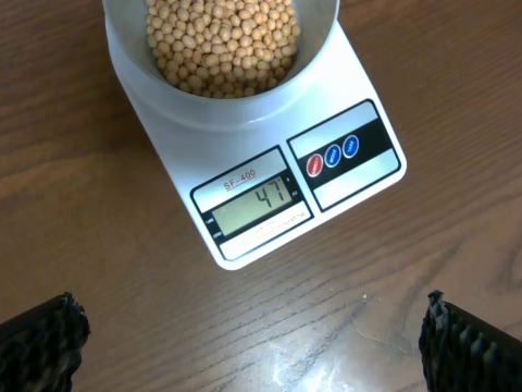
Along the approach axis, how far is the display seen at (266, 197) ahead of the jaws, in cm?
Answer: About 14.3 centimeters.
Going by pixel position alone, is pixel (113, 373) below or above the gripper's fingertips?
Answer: Below.
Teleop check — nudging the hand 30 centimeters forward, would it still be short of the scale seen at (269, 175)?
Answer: no
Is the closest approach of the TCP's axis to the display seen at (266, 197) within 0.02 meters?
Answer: no
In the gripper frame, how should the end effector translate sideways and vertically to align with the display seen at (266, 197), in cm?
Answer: Right by 0.8 centimeters, then down by 3.3 centimeters.
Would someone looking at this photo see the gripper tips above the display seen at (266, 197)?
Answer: No.
